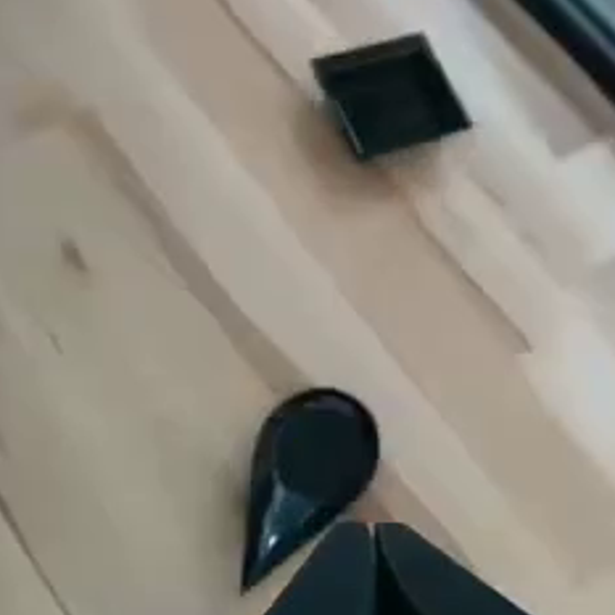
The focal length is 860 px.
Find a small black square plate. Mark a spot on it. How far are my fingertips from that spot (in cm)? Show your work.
Where the fingertips would meet: pixel (393, 569), depth ≈ 10.9 cm
Small black square plate: pixel (394, 101), depth ≈ 42.0 cm
Forward = object depth - fingertip depth = 42.0 - 10.9 = 31.1 cm
Right of the fingertips ≈ 3.1 cm
Down from the fingertips ≈ -17.6 cm
Straight-line distance = sqrt(forward^2 + right^2 + down^2) = sqrt(31.1^2 + 3.1^2 + (-17.6)^2) = 35.9 cm
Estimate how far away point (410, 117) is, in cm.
41.8
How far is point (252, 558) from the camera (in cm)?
34.1
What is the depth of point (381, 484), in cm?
36.5
